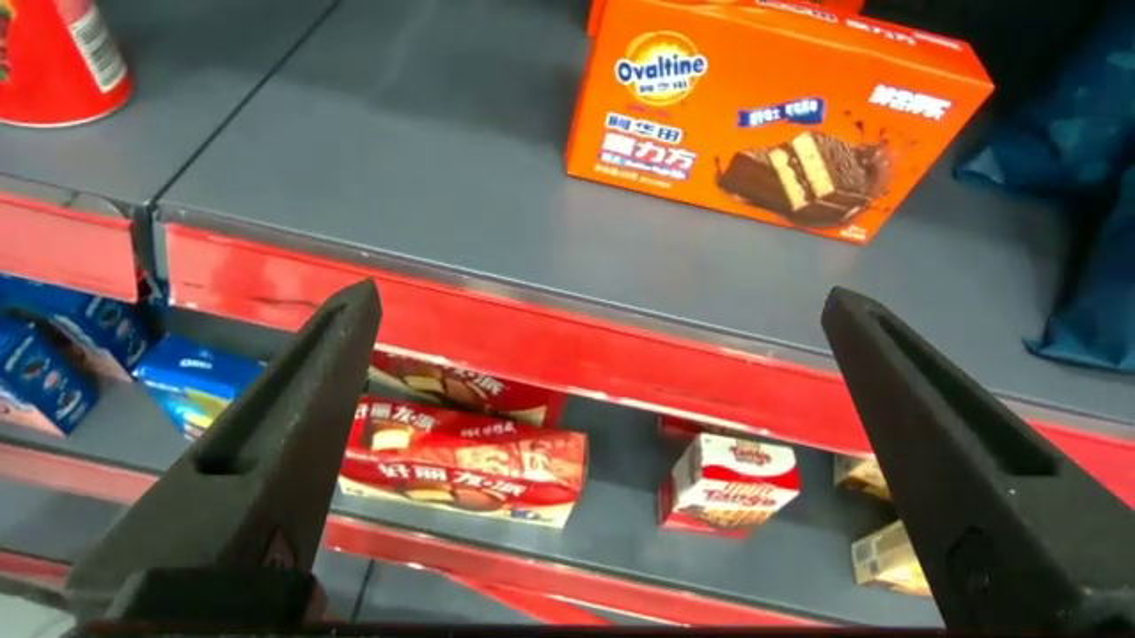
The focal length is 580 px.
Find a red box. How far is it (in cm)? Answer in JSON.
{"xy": [731, 484], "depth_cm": 53.9}
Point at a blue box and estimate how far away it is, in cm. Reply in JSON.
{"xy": [195, 378], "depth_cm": 48.9}
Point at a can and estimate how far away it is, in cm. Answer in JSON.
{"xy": [64, 73], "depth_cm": 26.3}
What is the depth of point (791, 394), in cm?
27.1
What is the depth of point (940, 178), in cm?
38.3
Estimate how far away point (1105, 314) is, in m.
0.284
